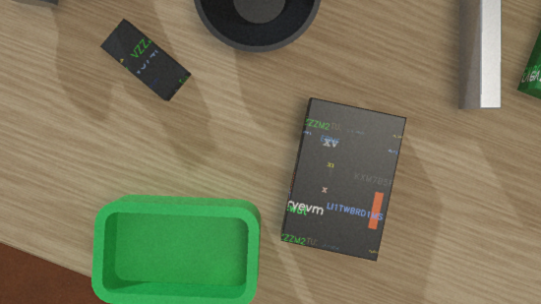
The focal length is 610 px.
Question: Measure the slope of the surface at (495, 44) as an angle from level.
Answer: 2 degrees

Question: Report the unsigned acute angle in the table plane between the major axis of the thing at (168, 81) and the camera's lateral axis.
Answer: 40 degrees

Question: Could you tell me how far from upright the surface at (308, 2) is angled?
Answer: 28 degrees

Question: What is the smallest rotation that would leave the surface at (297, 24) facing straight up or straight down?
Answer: 60 degrees

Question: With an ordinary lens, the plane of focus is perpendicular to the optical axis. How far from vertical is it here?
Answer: 86 degrees

